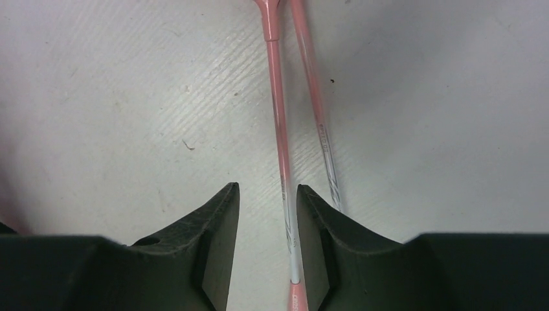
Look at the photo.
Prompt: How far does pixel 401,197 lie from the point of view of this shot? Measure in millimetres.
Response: 204 millimetres

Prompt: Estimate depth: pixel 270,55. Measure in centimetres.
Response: 17.4 centimetres

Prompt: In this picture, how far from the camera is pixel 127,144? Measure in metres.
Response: 0.210 metres

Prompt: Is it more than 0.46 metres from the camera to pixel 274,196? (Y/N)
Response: N

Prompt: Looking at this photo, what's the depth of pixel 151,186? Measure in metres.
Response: 0.223 metres

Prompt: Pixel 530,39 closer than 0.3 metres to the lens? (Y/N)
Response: Y

